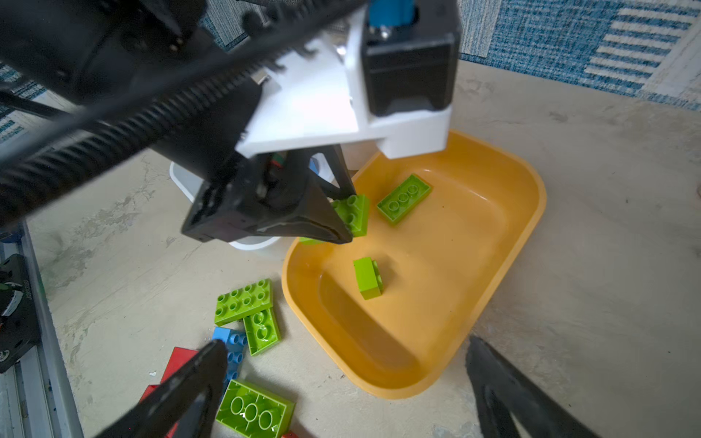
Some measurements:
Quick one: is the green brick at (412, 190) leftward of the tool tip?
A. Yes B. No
B. No
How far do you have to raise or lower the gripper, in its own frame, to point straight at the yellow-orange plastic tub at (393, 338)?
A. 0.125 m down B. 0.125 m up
A. 0.125 m down
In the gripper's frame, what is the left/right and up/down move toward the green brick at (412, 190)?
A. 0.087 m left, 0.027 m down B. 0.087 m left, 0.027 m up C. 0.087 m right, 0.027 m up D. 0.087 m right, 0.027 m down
D. 0.087 m right, 0.027 m down
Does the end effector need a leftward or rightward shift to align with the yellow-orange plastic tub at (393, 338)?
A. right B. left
A. right
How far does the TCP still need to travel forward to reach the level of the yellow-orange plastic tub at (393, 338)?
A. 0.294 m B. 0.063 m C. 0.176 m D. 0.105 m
D. 0.105 m
